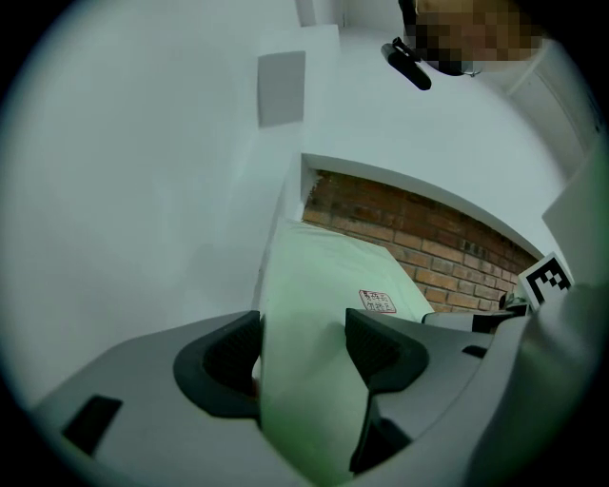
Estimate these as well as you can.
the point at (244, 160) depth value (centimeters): 39.5
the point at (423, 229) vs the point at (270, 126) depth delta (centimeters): 10.1
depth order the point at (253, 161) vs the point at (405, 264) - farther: point at (405, 264)
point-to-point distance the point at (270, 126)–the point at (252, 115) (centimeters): 7.0
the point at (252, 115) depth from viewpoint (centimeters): 35.4
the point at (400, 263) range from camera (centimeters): 50.5
